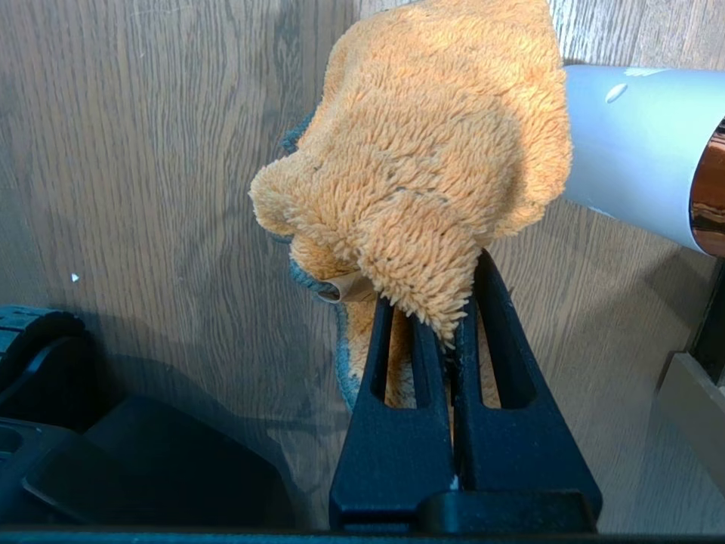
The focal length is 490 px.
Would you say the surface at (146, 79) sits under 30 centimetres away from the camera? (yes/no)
No
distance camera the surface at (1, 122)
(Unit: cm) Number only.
41.3
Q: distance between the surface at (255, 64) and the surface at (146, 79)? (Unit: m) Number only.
0.087
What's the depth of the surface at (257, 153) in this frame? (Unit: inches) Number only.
15.7
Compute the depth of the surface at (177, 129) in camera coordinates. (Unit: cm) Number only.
39.8
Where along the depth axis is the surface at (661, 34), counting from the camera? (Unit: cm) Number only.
32.9
